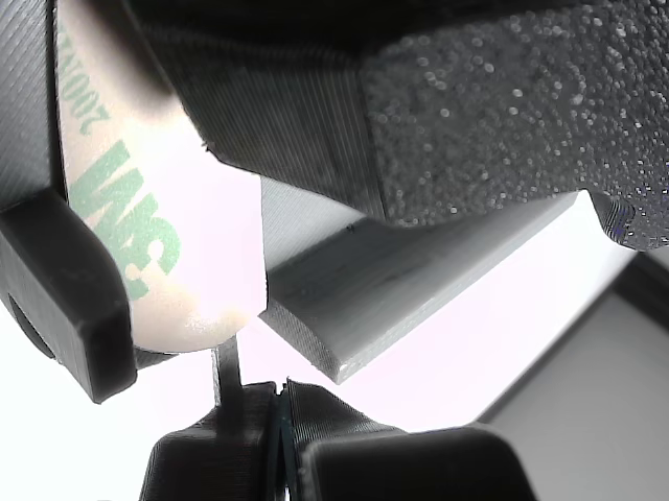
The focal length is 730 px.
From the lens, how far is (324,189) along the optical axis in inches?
2.84

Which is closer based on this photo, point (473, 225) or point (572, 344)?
point (473, 225)

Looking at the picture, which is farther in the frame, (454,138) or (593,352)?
(593,352)

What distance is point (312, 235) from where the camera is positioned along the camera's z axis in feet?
0.423

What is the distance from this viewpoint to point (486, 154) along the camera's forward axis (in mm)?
65

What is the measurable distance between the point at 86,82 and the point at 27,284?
0.89 inches

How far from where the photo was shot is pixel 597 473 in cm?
81.0

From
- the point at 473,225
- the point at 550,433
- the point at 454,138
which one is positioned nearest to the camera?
the point at 454,138

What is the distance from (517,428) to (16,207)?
0.816 meters

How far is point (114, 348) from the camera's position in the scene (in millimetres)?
68

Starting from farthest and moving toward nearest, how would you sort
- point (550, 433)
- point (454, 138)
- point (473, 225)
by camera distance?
point (550, 433) → point (473, 225) → point (454, 138)

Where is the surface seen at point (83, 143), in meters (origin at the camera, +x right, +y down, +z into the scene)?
(-0.030, -0.014, 0.076)

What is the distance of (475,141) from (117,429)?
164 mm

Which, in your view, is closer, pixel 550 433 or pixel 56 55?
pixel 56 55

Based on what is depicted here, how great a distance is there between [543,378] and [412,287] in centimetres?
79.0

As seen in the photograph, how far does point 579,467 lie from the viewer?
811 mm

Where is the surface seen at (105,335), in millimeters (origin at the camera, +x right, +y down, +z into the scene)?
(-23, 7, 66)

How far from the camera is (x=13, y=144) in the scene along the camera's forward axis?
6.9 cm

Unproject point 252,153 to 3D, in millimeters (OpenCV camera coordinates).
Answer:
(-9, -11, 71)

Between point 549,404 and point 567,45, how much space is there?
85.6 centimetres

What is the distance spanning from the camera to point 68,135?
7.3 cm

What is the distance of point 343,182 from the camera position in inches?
2.70
